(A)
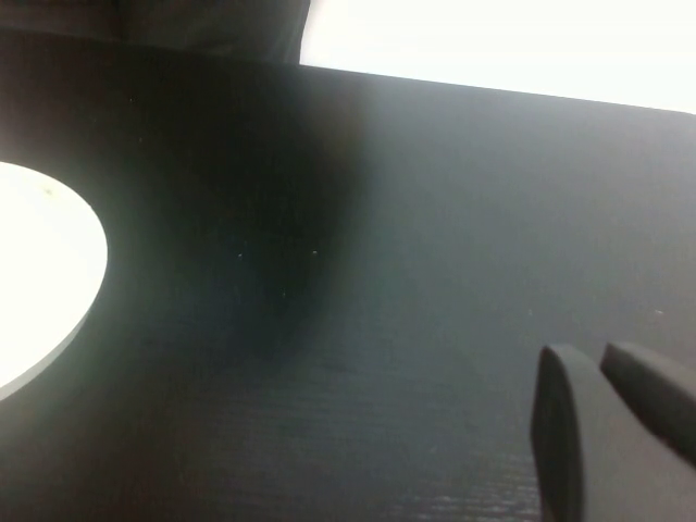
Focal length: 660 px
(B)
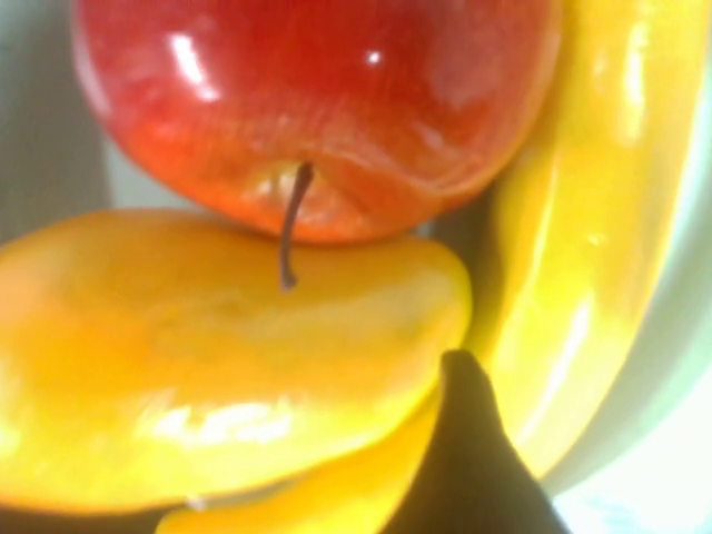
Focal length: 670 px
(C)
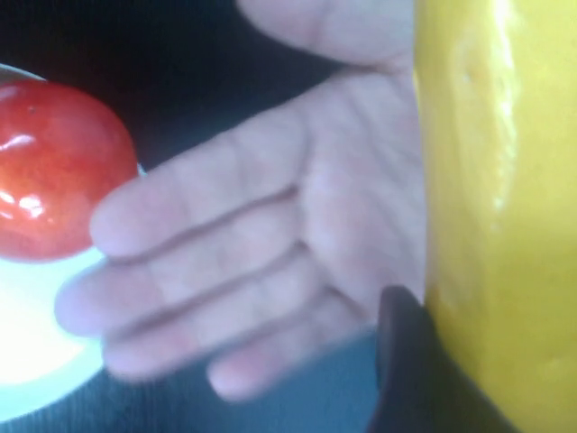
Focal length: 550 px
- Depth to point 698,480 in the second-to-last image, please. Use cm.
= 20
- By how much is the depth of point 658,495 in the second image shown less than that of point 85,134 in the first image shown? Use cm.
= 21
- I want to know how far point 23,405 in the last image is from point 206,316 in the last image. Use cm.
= 19
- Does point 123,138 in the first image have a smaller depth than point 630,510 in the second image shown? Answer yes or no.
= No.
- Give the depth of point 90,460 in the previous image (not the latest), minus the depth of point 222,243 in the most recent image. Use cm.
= -3
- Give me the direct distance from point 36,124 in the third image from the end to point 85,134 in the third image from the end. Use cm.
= 3
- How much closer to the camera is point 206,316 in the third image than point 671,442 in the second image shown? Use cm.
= 3
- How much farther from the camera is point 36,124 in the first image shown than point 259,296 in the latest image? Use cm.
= 25
